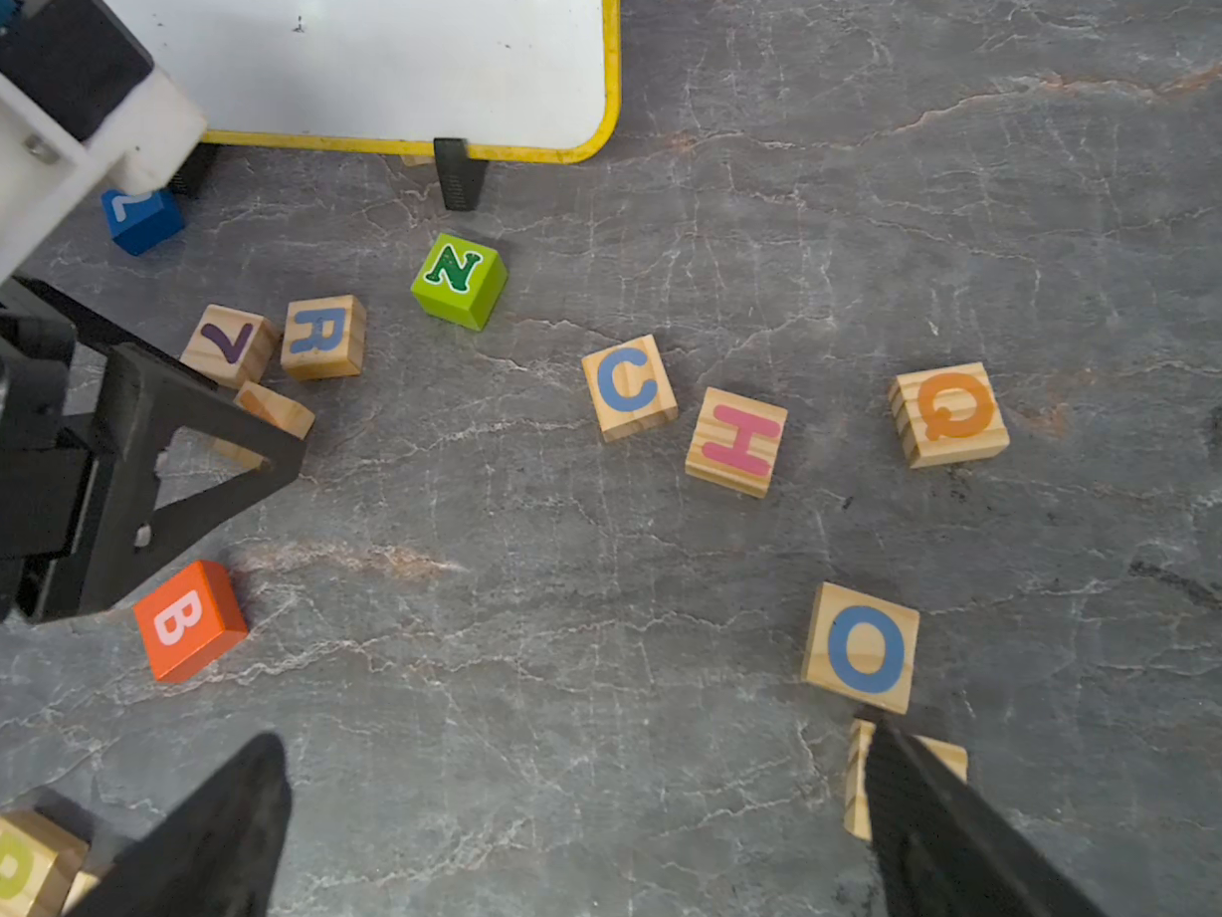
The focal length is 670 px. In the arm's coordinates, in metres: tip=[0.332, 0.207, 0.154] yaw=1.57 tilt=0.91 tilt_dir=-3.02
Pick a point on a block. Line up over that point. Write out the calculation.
Block: pixel (943, 403)
Where the gripper would land: (642, 752)
Error right in the picture: about 0.111 m
Error up in the picture: about 0.103 m
Picture right, in the arm's axes = (cos(yaw), sin(yaw)) = (cos(1.57), sin(1.57)) = (0.001, 1.000)
Picture up, in the arm's axes = (-sin(yaw), cos(yaw)) = (-1.000, 0.001)
Move = error right * picture right + error up * picture up = 0.111 * (0.001, 1.000) + 0.103 * (-1.000, 0.001) = (-0.103, 0.111) m
New position = tip + move = (0.332, 0.207) + (-0.103, 0.111) = (0.229, 0.318) m
Distance to move = sqrt((-0.103)^2 + 0.111^2) = 0.151 m
Lined up to begin with (within 0.02 m)? 0.151 >= 0.02, so no
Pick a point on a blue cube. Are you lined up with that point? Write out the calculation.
Blue cube: pixel (141, 217)
Where the gripper would land: (642, 752)
Error right in the picture: about -0.229 m
Error up in the picture: about 0.212 m
Picture right, in the arm's axes = (cos(yaw), sin(yaw)) = (cos(1.57), sin(1.57)) = (0.001, 1.000)
Picture up, in the arm's axes = (-sin(yaw), cos(yaw)) = (-1.000, 0.001)
Move = error right * picture right + error up * picture up = -0.229 * (0.001, 1.000) + 0.212 * (-1.000, 0.001) = (-0.212, -0.229) m
New position = tip + move = (0.332, 0.207) + (-0.212, -0.229) = (0.120, -0.022) m
Distance to move = sqrt((-0.212)^2 + (-0.229)^2) = 0.312 m
Lined up (within 0.02 m)? 0.312 >= 0.02, so no
